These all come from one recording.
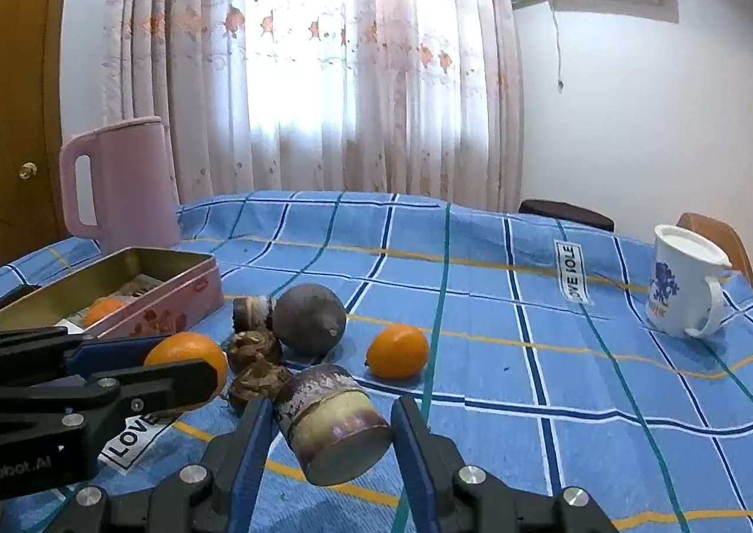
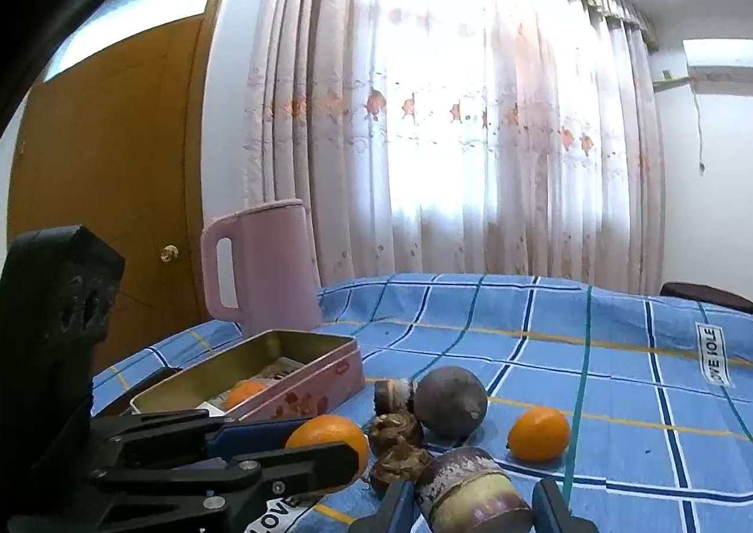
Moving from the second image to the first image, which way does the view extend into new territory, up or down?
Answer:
Down.
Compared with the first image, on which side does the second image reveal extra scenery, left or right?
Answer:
Left.
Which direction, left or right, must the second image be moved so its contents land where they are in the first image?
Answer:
Left.
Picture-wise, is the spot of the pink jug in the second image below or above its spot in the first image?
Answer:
Below.
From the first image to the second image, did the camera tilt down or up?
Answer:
Up.
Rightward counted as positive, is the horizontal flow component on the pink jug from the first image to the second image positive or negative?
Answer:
Positive.
